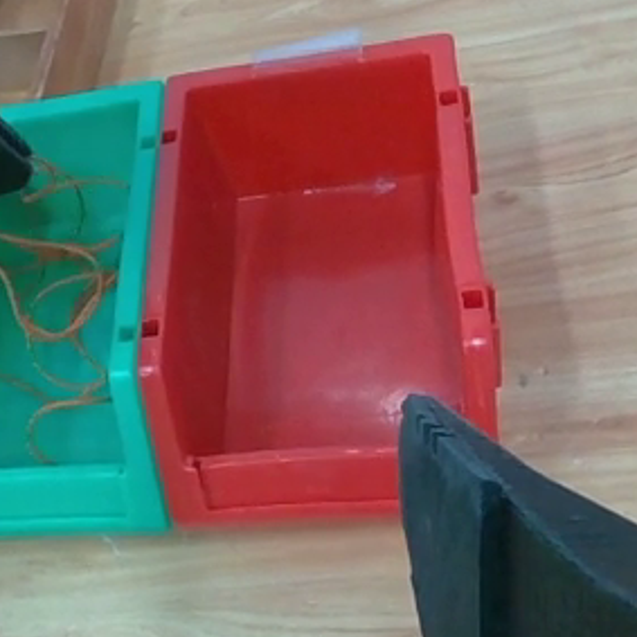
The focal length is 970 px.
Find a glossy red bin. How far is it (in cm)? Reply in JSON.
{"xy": [318, 295], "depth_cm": 42.6}
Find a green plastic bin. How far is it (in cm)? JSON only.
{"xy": [79, 494], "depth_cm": 36.8}
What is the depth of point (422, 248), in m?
0.42
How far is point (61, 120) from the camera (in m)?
0.42
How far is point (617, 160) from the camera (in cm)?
42.1
